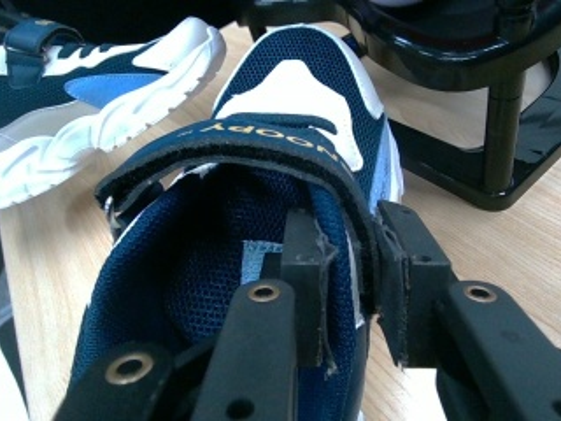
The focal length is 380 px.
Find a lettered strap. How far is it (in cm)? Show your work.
Position in the image: (37, 34)
Edge pixels: (8, 70), (59, 24)
Size in pixels = √((59 − 8)² + (70 − 24)²) = 69 px
Actual size ≈ 4.7 cm
Depth = focal length × actual size ÷ size in pixels = 380 × 4.7 ÷ 69 = 25.9 cm
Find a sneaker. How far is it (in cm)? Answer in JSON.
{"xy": [71, 95], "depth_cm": 25.9}
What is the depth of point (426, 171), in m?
0.259
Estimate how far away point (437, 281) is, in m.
0.076
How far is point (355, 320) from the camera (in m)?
0.090
